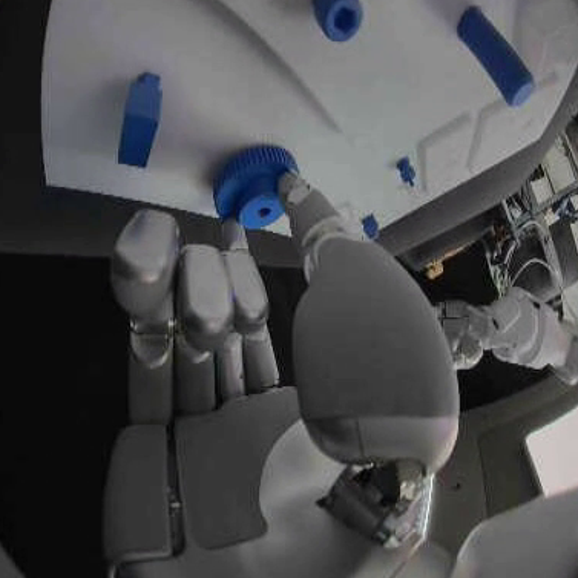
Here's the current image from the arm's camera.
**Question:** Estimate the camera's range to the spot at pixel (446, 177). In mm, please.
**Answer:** 191 mm

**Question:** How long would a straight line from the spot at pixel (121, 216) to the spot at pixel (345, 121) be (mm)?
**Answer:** 169 mm

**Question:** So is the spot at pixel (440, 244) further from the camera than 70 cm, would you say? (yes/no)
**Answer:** yes

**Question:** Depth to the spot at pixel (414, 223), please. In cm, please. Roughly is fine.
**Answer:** 38 cm

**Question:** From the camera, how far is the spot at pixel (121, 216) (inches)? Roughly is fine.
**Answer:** 5 in

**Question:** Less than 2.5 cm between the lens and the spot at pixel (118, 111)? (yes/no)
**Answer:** no

